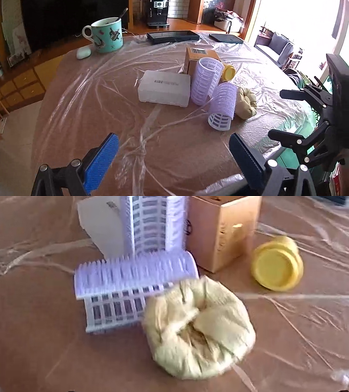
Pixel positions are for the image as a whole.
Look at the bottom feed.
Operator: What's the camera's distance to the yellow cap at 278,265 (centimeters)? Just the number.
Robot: 20.6
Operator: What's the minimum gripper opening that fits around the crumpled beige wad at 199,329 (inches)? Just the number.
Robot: 2.2
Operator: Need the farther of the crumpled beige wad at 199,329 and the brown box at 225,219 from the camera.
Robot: brown box
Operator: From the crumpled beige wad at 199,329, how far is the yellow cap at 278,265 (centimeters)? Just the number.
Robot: 8.4
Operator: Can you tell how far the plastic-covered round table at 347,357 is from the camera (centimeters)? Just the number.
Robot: 18.6
